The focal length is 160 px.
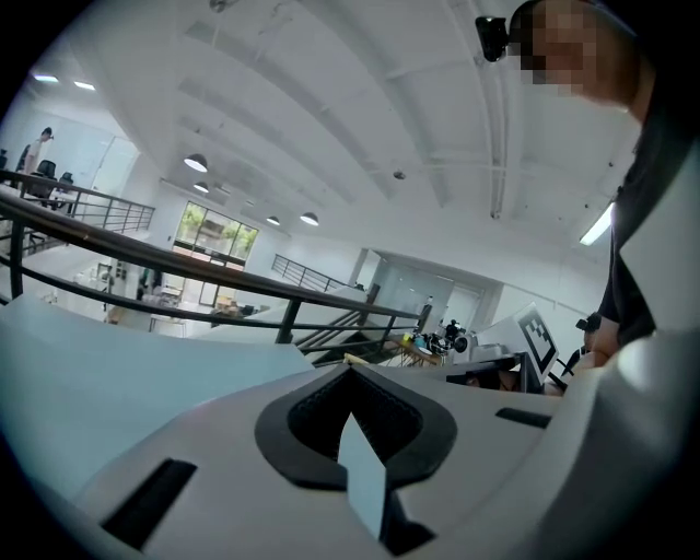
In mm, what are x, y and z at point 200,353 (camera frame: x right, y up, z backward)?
(-528, -259, -448)

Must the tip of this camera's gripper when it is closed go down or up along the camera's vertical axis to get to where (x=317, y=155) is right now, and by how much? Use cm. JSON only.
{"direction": "up", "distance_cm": 317.1}

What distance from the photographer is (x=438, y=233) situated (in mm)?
3473

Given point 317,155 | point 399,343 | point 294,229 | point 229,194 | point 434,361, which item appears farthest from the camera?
point 294,229

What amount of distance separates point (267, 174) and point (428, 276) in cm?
596.9

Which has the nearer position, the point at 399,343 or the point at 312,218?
the point at 399,343

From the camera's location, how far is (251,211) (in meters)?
5.856

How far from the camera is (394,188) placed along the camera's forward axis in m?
3.920

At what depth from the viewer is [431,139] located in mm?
2071

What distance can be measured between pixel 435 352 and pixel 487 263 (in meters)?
2.305

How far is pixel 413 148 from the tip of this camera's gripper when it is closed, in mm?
3267

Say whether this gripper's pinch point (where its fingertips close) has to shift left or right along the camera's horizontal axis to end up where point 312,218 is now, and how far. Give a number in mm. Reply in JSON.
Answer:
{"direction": "left", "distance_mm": 1016}

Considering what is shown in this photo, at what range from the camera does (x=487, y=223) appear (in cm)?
279.0

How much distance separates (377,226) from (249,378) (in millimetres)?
4681

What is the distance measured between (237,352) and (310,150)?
4.474 metres

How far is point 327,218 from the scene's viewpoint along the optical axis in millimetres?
6025

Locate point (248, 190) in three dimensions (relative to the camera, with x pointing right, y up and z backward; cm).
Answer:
(-379.6, 348.3, -531.1)

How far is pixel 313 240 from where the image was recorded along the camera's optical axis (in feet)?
20.545

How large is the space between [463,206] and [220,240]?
27.946 feet

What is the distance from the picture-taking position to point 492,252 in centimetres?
266.3

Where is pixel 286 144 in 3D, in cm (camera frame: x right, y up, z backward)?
(-154.5, 340.9, -328.1)

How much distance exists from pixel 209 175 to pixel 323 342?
6.843 metres

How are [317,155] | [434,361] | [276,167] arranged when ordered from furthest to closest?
[276,167], [317,155], [434,361]

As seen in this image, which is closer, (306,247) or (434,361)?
(434,361)

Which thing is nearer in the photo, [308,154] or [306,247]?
[308,154]

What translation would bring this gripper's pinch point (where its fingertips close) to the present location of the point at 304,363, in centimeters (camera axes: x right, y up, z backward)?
(-20.6, -31.9, -58.4)

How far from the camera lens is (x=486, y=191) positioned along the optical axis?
97.23 inches
